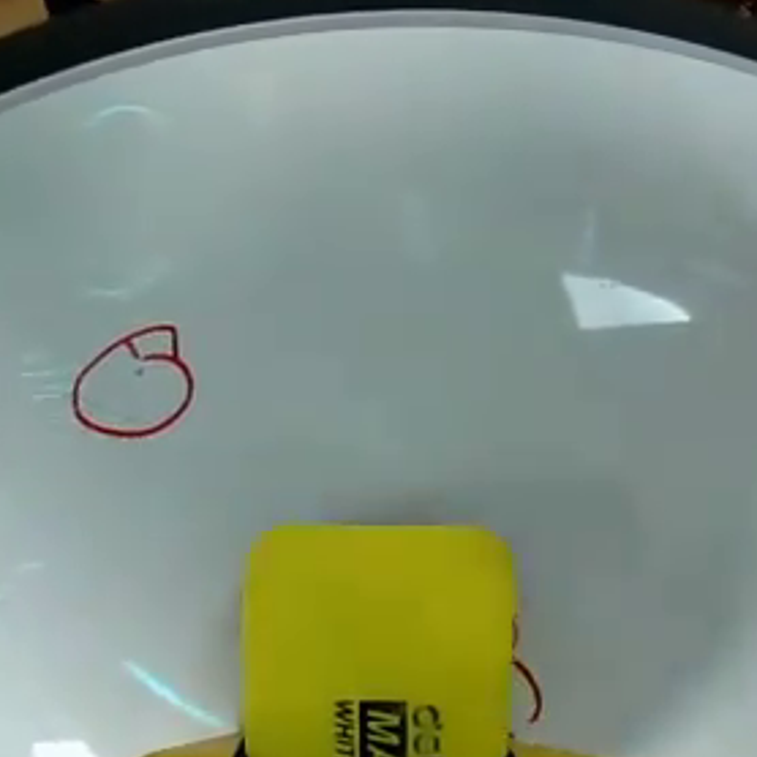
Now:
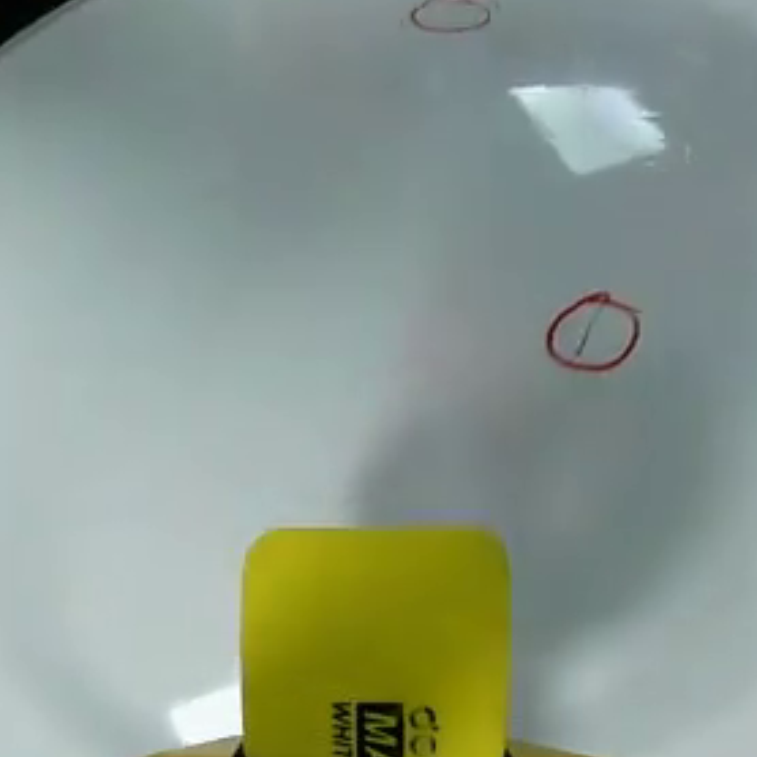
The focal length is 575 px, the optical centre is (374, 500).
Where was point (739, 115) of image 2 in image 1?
[554, 708]
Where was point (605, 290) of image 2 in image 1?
out of view
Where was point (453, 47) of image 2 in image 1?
[86, 489]
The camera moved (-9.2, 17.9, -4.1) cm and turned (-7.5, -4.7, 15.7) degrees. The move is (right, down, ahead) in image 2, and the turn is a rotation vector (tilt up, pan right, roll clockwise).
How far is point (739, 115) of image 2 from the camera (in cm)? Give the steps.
In image 1: (554, 708)
Lens distortion: too large to triangulate
Depth ≈ 16.3 cm
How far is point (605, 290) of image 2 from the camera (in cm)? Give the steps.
In image 1: out of view, so can't triangulate
Depth ≈ 16.6 cm
